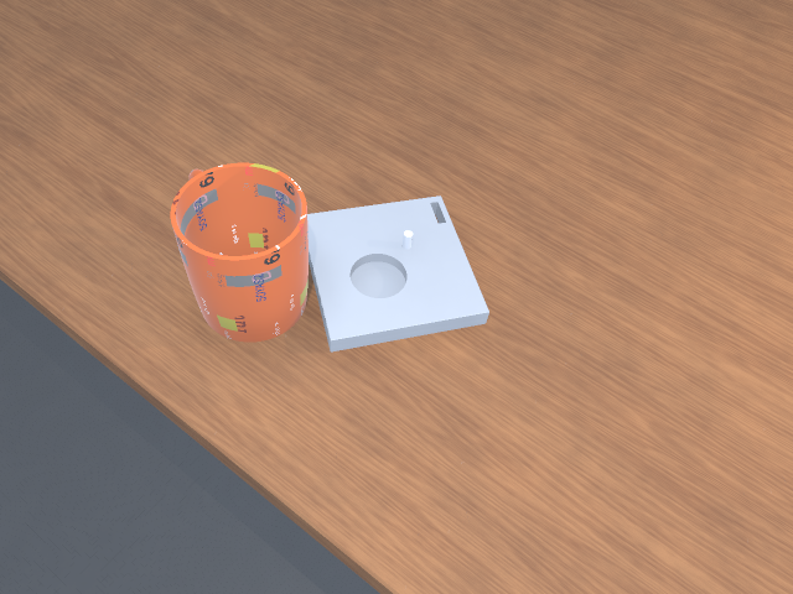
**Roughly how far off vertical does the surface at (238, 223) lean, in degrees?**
2 deg.

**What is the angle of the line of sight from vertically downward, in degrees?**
37 deg.

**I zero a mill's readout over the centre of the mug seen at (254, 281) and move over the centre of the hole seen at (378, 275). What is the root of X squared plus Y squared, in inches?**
4 in.

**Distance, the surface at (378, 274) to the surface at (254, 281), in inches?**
6 in.

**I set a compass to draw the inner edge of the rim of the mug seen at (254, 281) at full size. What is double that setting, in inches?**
4 in.

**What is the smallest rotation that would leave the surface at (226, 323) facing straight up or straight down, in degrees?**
86 deg.

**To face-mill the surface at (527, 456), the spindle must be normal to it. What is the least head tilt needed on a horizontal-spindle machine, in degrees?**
90 deg.

